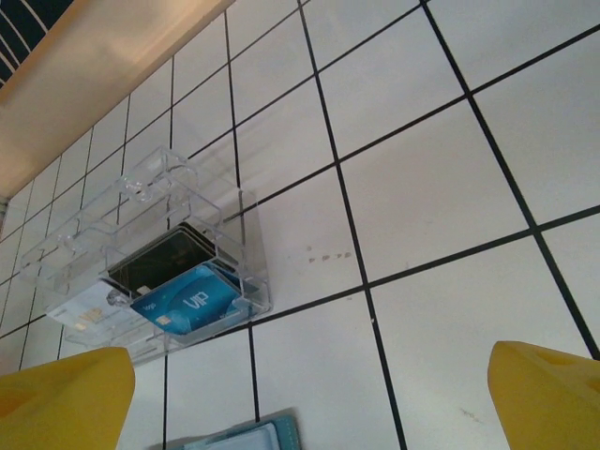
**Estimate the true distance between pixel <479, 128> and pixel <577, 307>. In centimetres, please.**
They're about 11.4cm apart.

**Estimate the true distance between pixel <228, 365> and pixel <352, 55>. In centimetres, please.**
They're about 27.0cm apart.

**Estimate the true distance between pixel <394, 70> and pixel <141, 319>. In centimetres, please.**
They're about 28.9cm apart.

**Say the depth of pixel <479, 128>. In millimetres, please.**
I'd estimate 227mm.

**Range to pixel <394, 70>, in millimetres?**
I'd estimate 279mm.

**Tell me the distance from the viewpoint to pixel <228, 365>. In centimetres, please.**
It's about 28.3cm away.

